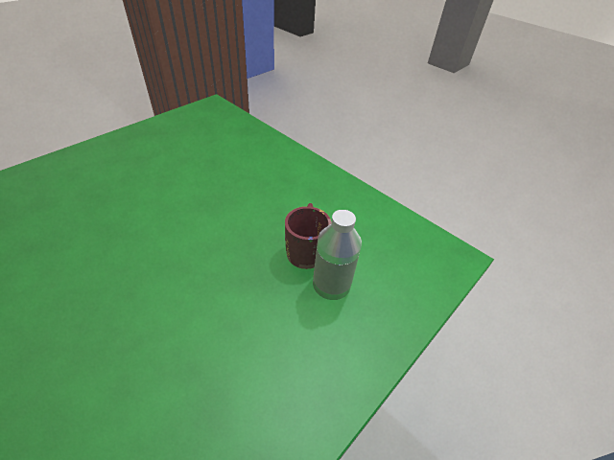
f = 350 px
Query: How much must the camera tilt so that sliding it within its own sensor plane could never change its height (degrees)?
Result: 44
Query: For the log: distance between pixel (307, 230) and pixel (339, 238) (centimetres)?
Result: 14.8
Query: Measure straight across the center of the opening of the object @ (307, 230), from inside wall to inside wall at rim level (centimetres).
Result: 6.3
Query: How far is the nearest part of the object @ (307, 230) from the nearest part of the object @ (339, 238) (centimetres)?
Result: 0.6
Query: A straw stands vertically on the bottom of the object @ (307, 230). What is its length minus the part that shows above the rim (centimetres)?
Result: 7.3
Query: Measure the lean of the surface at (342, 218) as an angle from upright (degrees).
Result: 89
